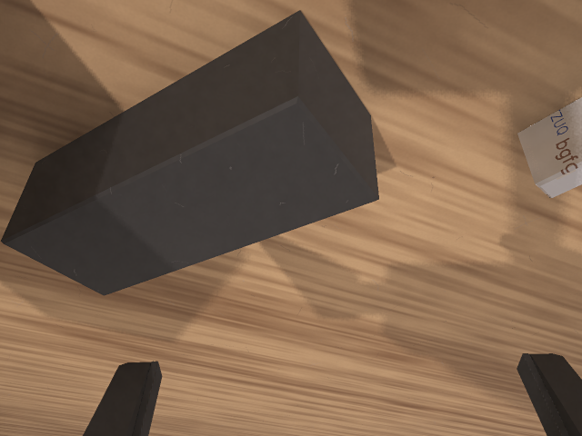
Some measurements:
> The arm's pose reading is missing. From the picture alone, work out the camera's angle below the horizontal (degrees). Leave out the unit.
37
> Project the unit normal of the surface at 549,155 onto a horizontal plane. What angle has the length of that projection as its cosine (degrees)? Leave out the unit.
0
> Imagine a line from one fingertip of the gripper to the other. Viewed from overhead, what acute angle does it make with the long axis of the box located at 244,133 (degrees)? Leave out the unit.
32
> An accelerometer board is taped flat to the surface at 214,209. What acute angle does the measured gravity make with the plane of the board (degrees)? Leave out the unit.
90
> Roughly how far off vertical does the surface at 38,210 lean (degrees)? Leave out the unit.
0
